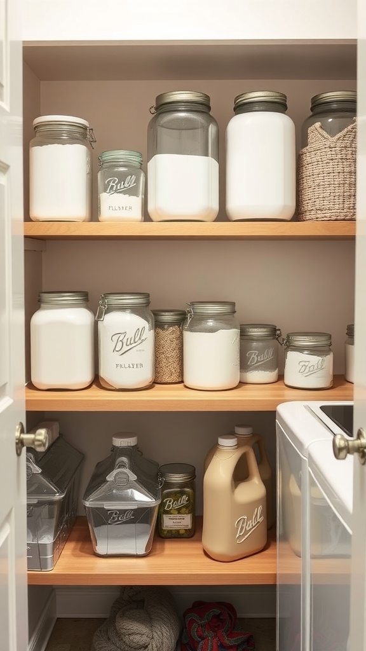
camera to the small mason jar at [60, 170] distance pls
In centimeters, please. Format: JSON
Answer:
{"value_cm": 201.2}
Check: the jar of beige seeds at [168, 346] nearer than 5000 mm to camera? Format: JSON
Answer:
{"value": true}
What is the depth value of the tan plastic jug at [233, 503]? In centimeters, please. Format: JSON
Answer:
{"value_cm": 203.0}
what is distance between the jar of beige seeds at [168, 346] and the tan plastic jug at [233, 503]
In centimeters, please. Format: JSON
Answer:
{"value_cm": 36.1}
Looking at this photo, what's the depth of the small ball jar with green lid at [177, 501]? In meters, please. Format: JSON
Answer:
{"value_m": 2.161}
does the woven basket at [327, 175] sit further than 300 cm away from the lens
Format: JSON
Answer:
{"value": false}
